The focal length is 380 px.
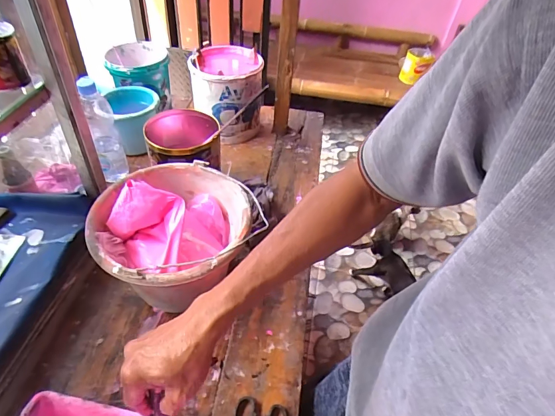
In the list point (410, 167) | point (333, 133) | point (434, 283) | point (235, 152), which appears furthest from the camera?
point (333, 133)

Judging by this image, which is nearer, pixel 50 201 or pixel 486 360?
pixel 486 360

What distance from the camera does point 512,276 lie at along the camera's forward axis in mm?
231

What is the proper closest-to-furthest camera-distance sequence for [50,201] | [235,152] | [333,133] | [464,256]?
[464,256]
[50,201]
[235,152]
[333,133]

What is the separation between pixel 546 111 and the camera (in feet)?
0.684

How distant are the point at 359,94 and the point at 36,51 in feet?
6.405

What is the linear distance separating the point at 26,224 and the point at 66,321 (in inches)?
9.11

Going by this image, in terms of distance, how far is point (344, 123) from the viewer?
2.488 meters

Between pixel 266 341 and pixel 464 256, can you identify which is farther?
pixel 266 341

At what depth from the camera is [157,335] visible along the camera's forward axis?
35.4cm

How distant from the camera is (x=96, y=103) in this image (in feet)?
2.430

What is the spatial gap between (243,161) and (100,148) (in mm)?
335

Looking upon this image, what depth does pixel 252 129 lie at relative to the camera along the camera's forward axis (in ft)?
3.273

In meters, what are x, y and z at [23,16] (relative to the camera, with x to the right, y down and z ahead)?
(-0.311, -0.234, 0.441)

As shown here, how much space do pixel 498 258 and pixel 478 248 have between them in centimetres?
1.2

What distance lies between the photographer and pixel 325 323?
4.819ft

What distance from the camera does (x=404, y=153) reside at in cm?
32.5

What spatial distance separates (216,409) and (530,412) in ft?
1.362

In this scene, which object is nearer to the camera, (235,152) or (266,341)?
(266,341)

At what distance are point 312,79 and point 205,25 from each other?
79.0cm

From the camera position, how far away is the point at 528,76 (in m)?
0.224

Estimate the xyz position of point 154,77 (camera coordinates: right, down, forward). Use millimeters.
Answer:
(-322, -341, 962)

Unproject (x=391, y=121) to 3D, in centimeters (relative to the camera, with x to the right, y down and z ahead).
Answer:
(10.0, -7.6, 33.8)
